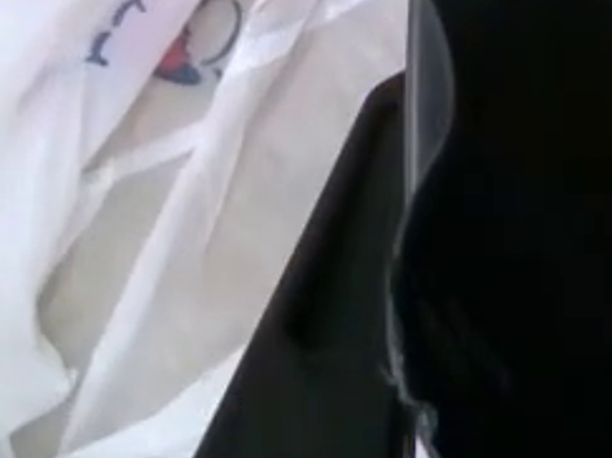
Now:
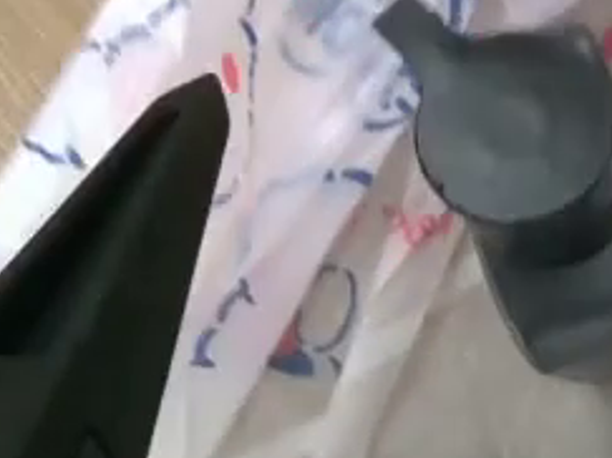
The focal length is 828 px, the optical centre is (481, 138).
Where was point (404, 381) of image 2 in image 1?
[279, 92]
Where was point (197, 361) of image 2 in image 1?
[92, 58]
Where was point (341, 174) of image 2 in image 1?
out of view
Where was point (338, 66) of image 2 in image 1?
out of view
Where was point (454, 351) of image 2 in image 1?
[324, 68]
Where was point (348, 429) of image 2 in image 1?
[228, 128]
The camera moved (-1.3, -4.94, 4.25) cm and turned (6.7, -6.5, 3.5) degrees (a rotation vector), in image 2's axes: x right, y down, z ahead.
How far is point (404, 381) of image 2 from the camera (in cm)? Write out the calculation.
Same point in image 1: (279, 92)
Lens distortion: small
Corrected for the turn = (279, 92) rotated by (-6.7, 6.5, -3.5) degrees = (377, 198)
Shift in y = 198 - 381 = -183 px
Pixels from centre = 198 - 138 = 60 px
Depth = (focal length * move down - pixels from centre * move ahead) / shift = (828 * (-4.94) - 60 * 4.25) / (-183) = (-4090.32 - 255) / (-183) = -4345.32 / (-183) = 23.7 cm
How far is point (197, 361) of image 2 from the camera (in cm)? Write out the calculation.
Same point in image 1: (92, 58)
Lens distortion: small
Corrected for the turn = (92, 58) rotated by (-6.7, 6.5, -3.5) degrees = (201, 176)
Shift in y = 176 - 361 = -185 px
Pixels from centre = 176 - 138 = 38 px
Depth = (focal length * move down - pixels from centre * move ahead) / shift = (828 * (-4.94) - 38 * 4.25) / (-185) = (-4090.32 - 161.5) / (-185) = -4251.82 / (-185) = 23.0 cm
